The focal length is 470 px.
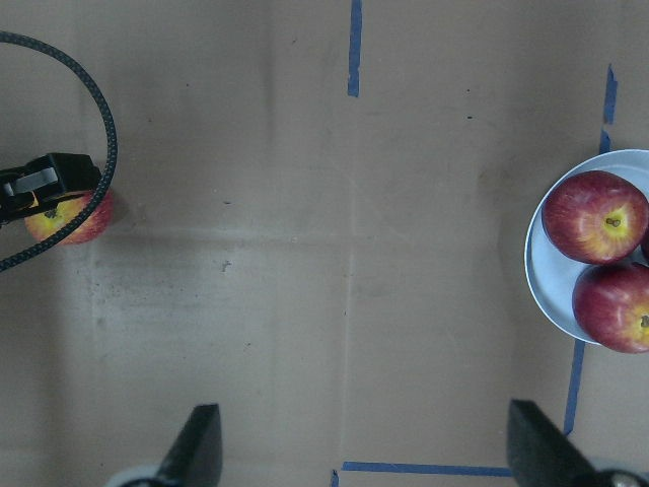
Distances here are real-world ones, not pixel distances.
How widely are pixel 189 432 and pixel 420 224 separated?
0.353 meters

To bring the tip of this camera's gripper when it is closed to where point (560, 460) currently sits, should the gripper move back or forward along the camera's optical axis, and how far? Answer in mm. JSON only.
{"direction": "back", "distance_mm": 48}

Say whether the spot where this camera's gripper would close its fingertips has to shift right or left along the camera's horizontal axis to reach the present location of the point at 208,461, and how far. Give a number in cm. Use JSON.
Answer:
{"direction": "left", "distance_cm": 4.5}

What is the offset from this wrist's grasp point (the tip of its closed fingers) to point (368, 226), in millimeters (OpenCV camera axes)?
(26, -73, 290)

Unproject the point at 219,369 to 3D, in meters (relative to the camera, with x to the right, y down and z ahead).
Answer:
(-0.112, 0.131, 0.473)

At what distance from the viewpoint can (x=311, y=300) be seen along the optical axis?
0.462 meters

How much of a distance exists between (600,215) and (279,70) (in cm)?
30.1

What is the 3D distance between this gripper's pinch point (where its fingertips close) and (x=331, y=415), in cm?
34.2

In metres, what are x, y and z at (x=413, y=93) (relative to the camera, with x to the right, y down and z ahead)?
(0.076, -0.135, 0.431)

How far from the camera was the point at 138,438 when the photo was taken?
48.6cm

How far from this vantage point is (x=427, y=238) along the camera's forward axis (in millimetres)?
451

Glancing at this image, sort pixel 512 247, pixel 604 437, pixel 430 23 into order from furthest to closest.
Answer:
1. pixel 604 437
2. pixel 512 247
3. pixel 430 23

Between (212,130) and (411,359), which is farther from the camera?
(411,359)

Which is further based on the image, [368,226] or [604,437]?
[604,437]

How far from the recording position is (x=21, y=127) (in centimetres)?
43.7

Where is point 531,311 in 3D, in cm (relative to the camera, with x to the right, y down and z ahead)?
(19.8, 7.1, 46.2)

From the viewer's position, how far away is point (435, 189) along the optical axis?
44.4 centimetres

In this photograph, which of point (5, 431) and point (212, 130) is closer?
point (212, 130)

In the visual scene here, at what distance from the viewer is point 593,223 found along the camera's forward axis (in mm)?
377

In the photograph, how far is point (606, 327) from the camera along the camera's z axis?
15.93 inches

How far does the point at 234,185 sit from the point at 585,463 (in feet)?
1.248

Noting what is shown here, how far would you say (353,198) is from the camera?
0.446m

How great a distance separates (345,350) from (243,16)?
0.328m

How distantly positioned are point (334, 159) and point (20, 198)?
0.251 m

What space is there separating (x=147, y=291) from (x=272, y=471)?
22.7 cm

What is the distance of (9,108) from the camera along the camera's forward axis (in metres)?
0.434

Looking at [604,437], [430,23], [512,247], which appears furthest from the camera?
[604,437]
